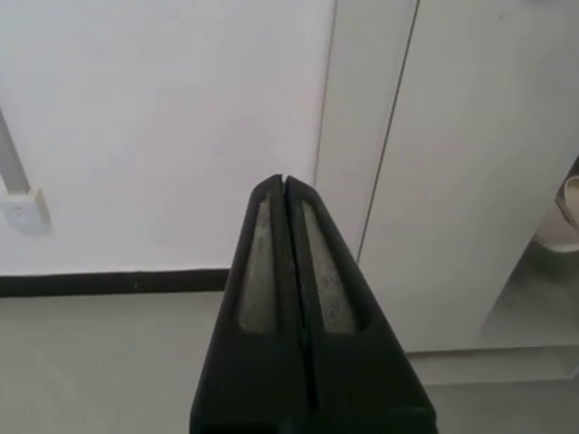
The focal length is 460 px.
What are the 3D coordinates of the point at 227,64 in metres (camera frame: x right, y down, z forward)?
(-0.079, -0.190, 0.564)

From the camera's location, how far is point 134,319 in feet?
2.506

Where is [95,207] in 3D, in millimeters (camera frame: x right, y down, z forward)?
(-297, -14, 674)

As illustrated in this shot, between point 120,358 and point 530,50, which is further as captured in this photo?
point 120,358

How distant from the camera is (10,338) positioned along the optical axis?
71.3cm

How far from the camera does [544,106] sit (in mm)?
417

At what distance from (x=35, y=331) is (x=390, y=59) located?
689mm

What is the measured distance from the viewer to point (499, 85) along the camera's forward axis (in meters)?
0.394

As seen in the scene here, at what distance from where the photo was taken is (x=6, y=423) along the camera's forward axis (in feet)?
2.058

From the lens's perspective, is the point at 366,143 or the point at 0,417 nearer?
the point at 366,143

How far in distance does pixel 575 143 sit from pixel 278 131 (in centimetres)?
34.0

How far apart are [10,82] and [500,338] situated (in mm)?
742

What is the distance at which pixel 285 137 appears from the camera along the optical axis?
642 millimetres

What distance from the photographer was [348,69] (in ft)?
1.626

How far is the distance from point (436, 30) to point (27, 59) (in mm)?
459

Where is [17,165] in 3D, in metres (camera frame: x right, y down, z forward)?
(-0.377, -0.071, 0.601)

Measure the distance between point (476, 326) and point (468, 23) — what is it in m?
0.422

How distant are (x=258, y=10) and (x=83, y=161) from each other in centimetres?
31.2

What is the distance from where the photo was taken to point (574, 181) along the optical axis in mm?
681

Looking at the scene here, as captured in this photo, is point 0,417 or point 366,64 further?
point 0,417

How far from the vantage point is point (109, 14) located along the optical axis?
1.661 ft

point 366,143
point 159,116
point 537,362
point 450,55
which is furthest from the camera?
point 537,362

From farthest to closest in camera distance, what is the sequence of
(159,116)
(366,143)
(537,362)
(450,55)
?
(537,362), (159,116), (366,143), (450,55)
